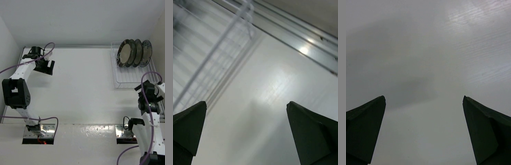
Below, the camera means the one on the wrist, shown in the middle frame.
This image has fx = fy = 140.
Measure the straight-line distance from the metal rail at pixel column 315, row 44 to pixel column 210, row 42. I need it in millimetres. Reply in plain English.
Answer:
The real-world distance between the metal rail at pixel column 315, row 44 and pixel column 210, row 42 is approximately 236 mm.
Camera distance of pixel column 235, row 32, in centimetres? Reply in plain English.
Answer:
The range from the camera to pixel column 235, row 32 is 31.5 cm.
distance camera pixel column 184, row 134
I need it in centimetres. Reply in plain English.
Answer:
The estimated depth of pixel column 184, row 134 from the camera is 9.3 cm.
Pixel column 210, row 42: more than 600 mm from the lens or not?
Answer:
no
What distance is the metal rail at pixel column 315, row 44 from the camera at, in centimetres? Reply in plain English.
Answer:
The metal rail at pixel column 315, row 44 sits 28.2 cm from the camera.
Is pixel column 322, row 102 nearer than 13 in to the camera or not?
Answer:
yes
